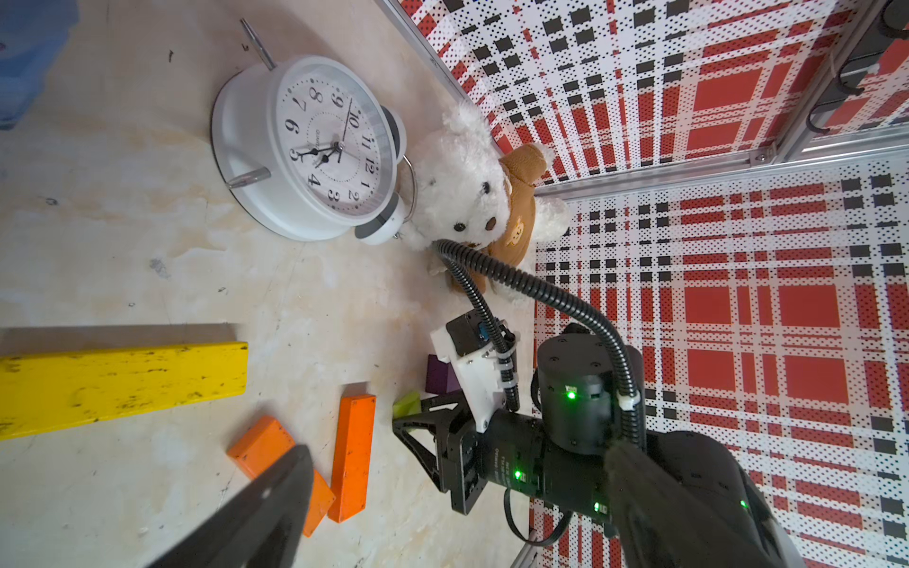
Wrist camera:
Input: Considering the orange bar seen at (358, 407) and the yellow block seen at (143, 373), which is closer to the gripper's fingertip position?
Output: yellow block
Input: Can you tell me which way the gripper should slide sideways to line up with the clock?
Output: left
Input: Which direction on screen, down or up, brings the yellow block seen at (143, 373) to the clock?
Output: up
